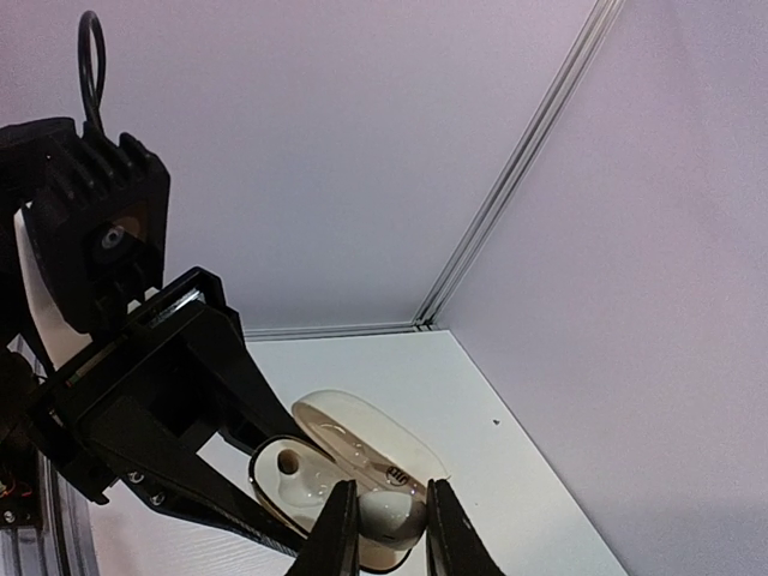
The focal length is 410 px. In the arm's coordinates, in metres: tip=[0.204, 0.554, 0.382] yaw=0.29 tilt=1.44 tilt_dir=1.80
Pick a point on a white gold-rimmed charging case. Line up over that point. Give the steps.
White gold-rimmed charging case: at (369, 449)
Going straight down, the gripper lands at: (390, 497)
Gap right in the picture ≈ -0.006 m
Gap up in the picture ≈ 0.015 m
Picture right, in the arm's axes = (cos(yaw), sin(yaw)) = (cos(0.29), sin(0.29)) = (0.958, 0.286)
Picture up, in the arm's axes = (-sin(yaw), cos(yaw)) = (-0.286, 0.958)
Move = gap right × picture right + gap up × picture up = -0.006 × (0.958, 0.286) + 0.015 × (-0.286, 0.958) = (-0.010, 0.013) m
New position = tip + move = (0.204, 0.554) + (-0.010, 0.013) = (0.194, 0.567) m
Length of the move = √((-0.010)² + 0.013²) = 0.016 m
Lined up before the move (within 0.02 m)? 0.016 < 0.02, so yes
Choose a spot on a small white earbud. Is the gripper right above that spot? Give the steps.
Small white earbud: at (393, 519)
Going straight down, the gripper lands at: (390, 497)
Gap right in the picture ≈ -0.003 m
Gap up in the picture ≈ -0.010 m
Picture right, in the arm's axes = (cos(yaw), sin(yaw)) = (cos(0.29), sin(0.29)) = (0.958, 0.286)
Picture up, in the arm's axes = (-sin(yaw), cos(yaw)) = (-0.286, 0.958)
Move = gap right × picture right + gap up × picture up = -0.003 × (0.958, 0.286) + (-0.010) × (-0.286, 0.958) = (0.000, -0.010) m
New position = tip + move = (0.204, 0.554) + (0.000, -0.010) = (0.204, 0.544) m
Length of the move = √(0.000² + (-0.010)²) = 0.010 m
Lined up (within 0.02 m)? 0.010 < 0.02, so yes
